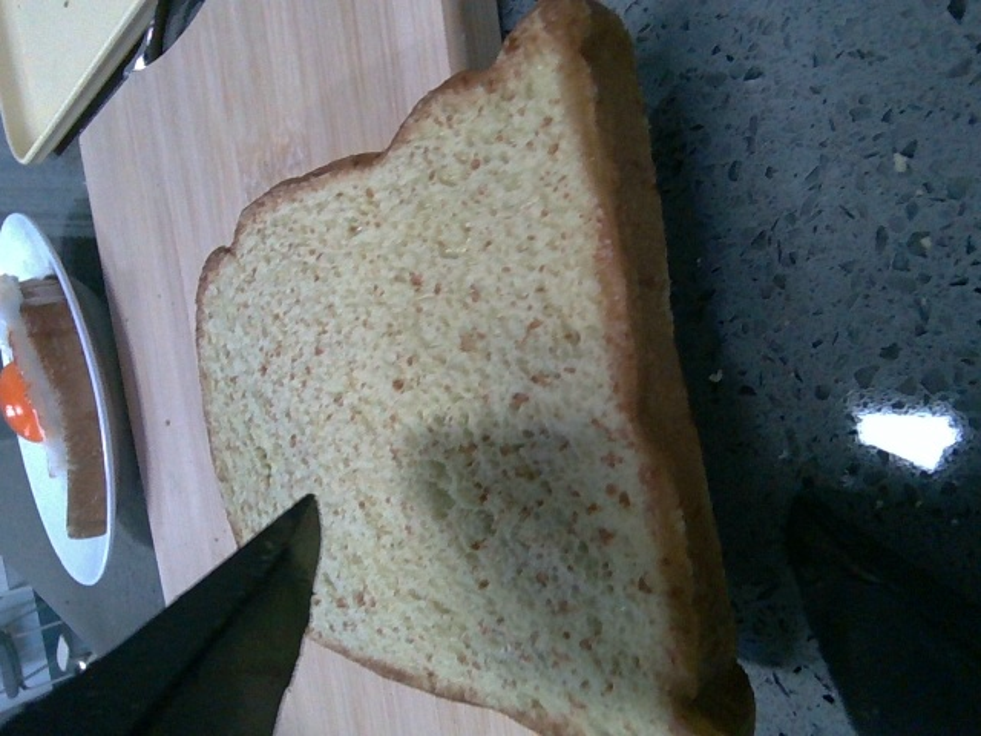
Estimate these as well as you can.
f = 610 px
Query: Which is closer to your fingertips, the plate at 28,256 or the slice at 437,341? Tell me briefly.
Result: The answer is the slice.
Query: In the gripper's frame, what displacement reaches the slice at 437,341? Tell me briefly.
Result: Move 0.017 m left, 0.022 m up and 0.019 m forward.
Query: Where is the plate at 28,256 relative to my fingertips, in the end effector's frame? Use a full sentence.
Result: Move the gripper 0.247 m left, 0.033 m down and 0.223 m forward.
